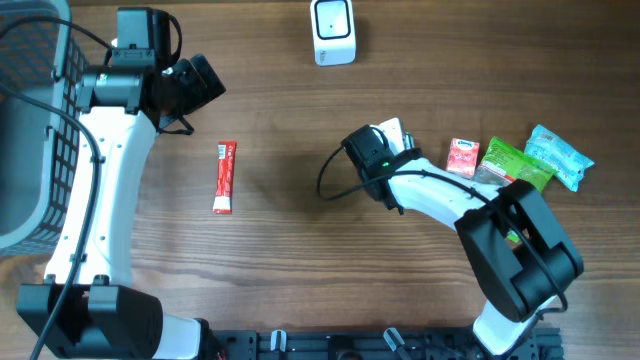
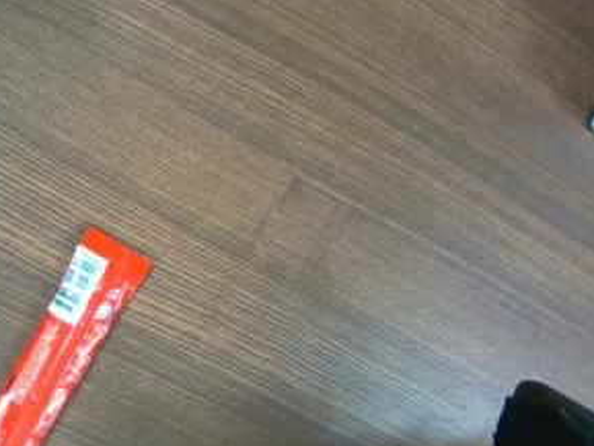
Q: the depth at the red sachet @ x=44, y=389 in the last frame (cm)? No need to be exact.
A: 30
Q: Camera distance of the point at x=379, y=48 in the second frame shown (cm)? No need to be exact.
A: 35
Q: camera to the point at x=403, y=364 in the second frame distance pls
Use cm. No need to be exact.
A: 37
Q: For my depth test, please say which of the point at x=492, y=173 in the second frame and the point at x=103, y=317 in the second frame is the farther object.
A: point at x=492, y=173 in the second frame
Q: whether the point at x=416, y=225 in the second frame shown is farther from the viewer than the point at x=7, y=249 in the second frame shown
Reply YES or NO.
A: YES.
